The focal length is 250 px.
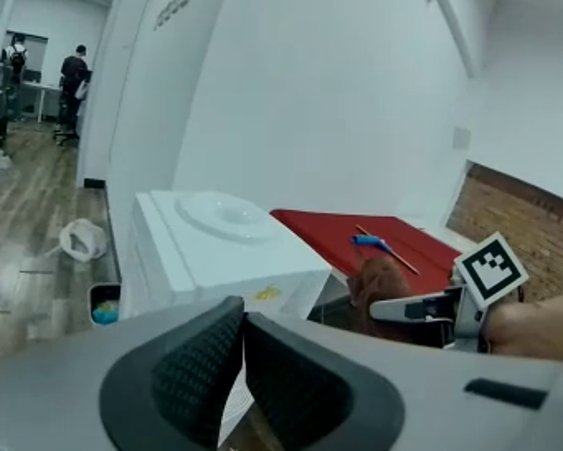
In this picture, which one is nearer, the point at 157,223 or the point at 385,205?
the point at 157,223

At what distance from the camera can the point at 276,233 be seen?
0.452 m

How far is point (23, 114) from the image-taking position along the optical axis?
115.75 inches

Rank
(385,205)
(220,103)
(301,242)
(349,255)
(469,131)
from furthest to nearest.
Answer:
(469,131) > (385,205) > (349,255) > (220,103) > (301,242)

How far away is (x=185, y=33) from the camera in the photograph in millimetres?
638

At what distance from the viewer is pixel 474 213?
82.43 inches

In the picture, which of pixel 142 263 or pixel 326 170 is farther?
pixel 326 170

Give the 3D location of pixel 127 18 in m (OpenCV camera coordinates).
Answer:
(-1.273, -1.762, 1.453)

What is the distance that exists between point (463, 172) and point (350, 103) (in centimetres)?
184.9

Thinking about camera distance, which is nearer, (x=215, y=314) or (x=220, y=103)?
(x=215, y=314)

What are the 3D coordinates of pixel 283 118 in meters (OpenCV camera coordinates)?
(0.011, -0.344, 0.760)

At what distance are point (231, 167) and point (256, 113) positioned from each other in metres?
0.181

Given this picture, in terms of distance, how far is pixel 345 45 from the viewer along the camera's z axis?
779mm

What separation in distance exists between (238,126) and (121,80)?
190.0cm

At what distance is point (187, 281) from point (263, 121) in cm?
59.1

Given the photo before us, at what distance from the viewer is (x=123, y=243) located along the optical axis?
1.173 meters

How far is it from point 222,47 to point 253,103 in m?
0.184

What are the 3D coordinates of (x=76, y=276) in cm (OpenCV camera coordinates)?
(-110.2, 31.8, 110.3)

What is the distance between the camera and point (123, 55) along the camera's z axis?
1592 millimetres

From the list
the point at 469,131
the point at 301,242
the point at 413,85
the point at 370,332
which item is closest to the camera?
the point at 370,332

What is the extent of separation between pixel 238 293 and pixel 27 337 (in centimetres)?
110.9

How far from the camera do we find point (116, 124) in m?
1.715

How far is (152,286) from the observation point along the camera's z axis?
1.028 ft
